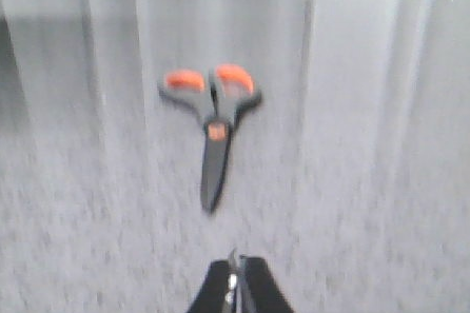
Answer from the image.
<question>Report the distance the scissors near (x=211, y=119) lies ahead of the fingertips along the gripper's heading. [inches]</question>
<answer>~8.9 inches.</answer>
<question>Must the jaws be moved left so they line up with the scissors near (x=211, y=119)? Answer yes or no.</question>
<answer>Yes.</answer>
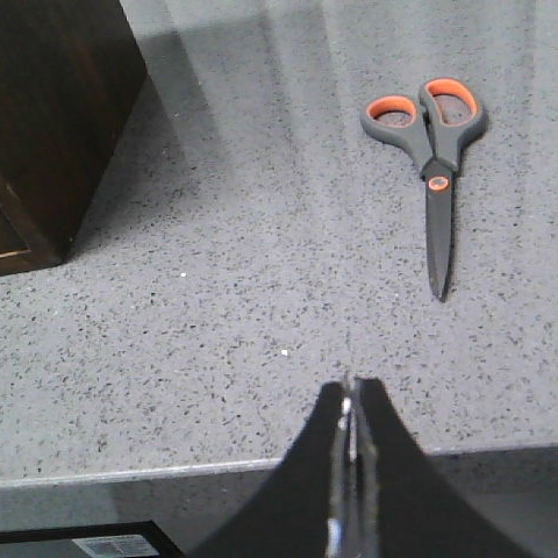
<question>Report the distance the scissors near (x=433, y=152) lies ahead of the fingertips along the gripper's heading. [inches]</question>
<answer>~9.7 inches.</answer>
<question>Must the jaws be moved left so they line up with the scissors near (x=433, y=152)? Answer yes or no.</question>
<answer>No.</answer>
